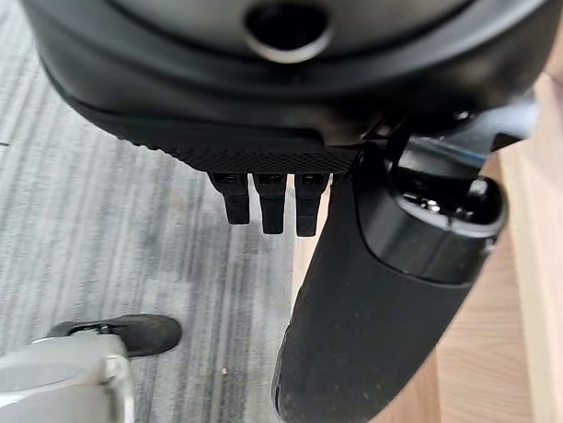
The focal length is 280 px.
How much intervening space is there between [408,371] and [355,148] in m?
0.058

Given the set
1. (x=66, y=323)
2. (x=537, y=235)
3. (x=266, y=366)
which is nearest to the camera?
(x=537, y=235)

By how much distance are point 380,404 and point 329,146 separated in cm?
7.3

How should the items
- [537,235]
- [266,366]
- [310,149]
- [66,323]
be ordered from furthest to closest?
[266,366], [66,323], [537,235], [310,149]

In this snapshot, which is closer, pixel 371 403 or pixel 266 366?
pixel 371 403

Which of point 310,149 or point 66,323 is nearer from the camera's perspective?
point 310,149

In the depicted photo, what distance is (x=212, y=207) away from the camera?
58.0 centimetres

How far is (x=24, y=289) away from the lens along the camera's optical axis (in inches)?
18.04

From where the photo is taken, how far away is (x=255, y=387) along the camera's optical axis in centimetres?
51.8

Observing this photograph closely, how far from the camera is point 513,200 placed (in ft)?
0.758

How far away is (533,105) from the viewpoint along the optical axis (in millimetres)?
51

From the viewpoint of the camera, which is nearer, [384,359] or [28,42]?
[384,359]

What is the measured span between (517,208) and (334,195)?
0.813 ft

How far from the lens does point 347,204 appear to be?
2.45 inches

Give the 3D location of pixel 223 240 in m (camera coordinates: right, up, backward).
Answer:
(-0.117, -0.060, -0.570)

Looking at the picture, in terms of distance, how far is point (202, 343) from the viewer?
51.2cm

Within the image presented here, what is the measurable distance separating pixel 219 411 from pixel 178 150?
563mm

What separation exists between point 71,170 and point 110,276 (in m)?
0.202

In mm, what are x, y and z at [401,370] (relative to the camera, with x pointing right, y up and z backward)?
(31, -41, -69)

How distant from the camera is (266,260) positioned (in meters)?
0.587

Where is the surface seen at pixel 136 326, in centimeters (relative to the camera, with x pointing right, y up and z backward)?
(-23.9, -19.1, -47.1)

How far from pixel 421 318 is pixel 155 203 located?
22.05 inches

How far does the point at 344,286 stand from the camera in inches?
2.53
